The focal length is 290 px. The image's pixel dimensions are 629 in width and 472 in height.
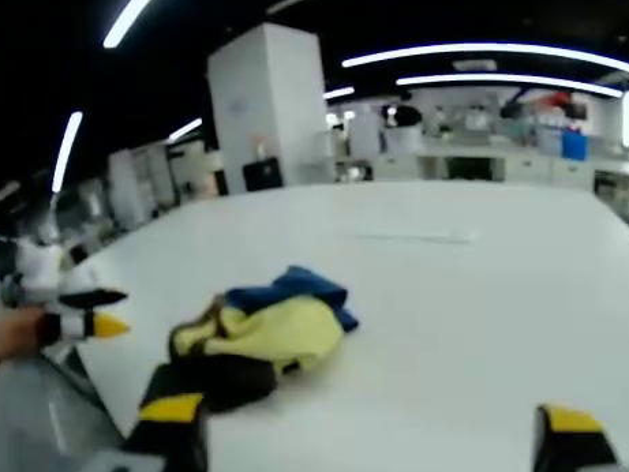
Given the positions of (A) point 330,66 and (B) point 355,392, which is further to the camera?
(A) point 330,66

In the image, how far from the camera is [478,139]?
3.016 meters

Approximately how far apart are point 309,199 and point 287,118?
214.5 centimetres

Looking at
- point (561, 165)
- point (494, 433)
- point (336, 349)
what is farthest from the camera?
point (561, 165)

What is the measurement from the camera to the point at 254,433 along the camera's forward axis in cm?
21.7

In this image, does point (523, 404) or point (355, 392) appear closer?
point (523, 404)

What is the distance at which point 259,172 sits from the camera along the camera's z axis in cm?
285.5

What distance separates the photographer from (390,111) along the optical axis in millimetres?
4218

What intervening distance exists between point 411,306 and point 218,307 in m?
0.244

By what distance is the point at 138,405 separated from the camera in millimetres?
265

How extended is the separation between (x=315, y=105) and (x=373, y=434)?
356.3cm

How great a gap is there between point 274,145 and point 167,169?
4233mm

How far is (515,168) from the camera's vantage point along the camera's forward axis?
1.851 meters

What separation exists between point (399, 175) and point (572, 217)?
1999 millimetres

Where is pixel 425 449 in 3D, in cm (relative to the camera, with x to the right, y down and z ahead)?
(8.0, 16.5, 16.4)

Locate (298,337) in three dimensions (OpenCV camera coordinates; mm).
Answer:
(-18, 99, 269)

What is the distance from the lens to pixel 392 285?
0.411m

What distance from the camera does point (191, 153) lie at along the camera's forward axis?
5.789 m

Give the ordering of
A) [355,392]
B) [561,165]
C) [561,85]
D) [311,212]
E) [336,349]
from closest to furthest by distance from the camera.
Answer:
[355,392] < [336,349] < [311,212] < [561,165] < [561,85]

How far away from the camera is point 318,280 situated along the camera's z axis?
1.128 feet

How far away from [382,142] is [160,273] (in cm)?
233.8

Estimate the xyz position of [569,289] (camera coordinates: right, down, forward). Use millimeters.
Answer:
(359, 66, 282)

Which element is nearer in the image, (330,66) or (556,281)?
(556,281)
